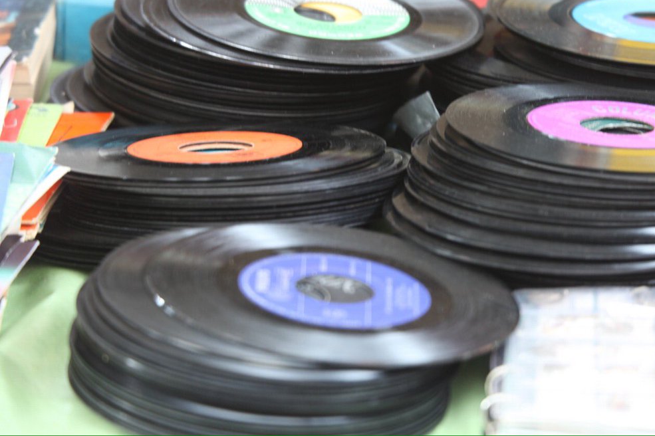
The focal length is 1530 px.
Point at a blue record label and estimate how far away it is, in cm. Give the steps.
Location: (334, 290)
Endpoints: (239, 279), (431, 303)
Apparent size = √((431 - 239)² + (303 - 279)²) = 193 px
Real size ≈ 7.7 cm
Distance = focal length × real size / apparent size = 1530 × 7.7 / 193 = 61.0 cm
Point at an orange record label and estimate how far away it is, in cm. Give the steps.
Location: (215, 147)
Endpoints: (128, 149), (302, 143)
Apparent size = √((302 - 128)² + (149 - 143)²) = 174 px
Real size ≈ 8.7 cm
Distance = focal length × real size / apparent size = 1530 × 8.7 / 174 = 76.5 cm
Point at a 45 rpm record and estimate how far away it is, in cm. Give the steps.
Location: (306, 294)
Endpoints: (95, 275), (516, 316)
Apparent size = √((516 - 95)² + (316 - 275)²) = 423 px
Real size ≈ 16.8 cm
Distance = focal length × real size / apparent size = 1530 × 16.8 / 423 = 60.8 cm
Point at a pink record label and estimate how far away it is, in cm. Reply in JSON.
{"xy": [618, 117], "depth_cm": 73.4}
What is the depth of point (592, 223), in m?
0.65
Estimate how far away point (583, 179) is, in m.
0.65
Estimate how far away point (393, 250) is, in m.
0.65
